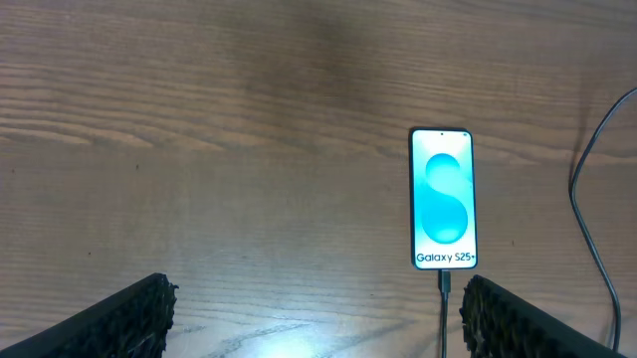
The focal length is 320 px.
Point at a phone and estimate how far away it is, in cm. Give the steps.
Position in the image: (441, 145)
Opposite edges: (441, 129), (444, 269)
Span in the image = √((444 - 441)² + (269 - 129)²) = 140 px
Actual span ≈ 15.8 cm
Depth = focal length × actual span / span in the image = 320 × 15.8 / 140 = 36.1 cm
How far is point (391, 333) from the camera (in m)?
0.35
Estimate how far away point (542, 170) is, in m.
0.39
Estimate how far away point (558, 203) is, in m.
0.39
